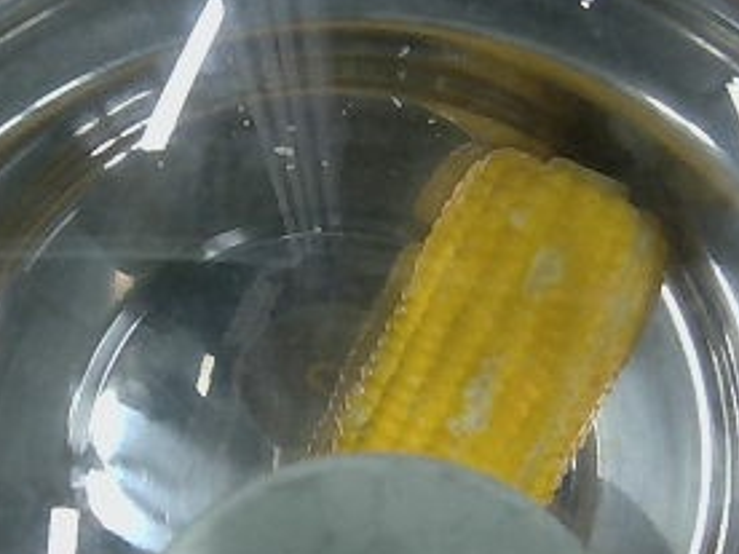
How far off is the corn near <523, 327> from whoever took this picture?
~259 millimetres
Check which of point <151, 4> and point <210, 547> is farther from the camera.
point <151, 4>
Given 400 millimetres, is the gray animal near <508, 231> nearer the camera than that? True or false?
no gray animal in view
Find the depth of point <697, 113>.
~220 millimetres
